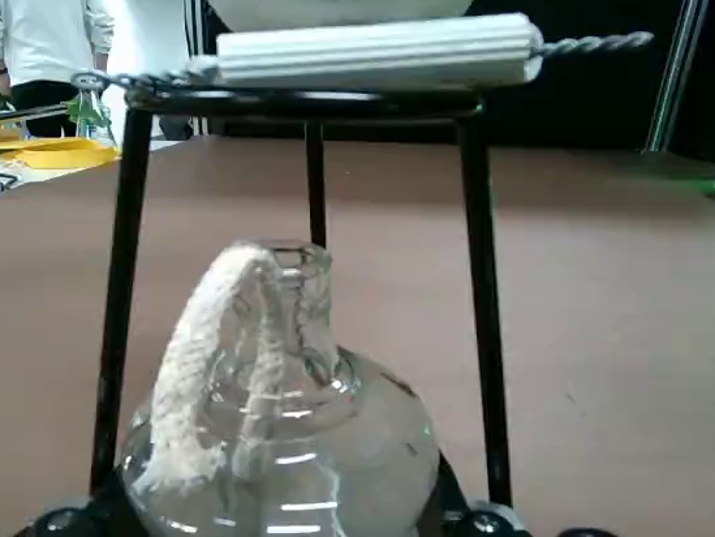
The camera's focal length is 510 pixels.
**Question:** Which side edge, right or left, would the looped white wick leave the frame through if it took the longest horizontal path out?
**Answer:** right

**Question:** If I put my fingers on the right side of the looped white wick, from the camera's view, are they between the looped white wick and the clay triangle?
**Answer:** yes

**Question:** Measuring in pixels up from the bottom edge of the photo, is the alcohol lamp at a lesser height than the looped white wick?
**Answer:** yes

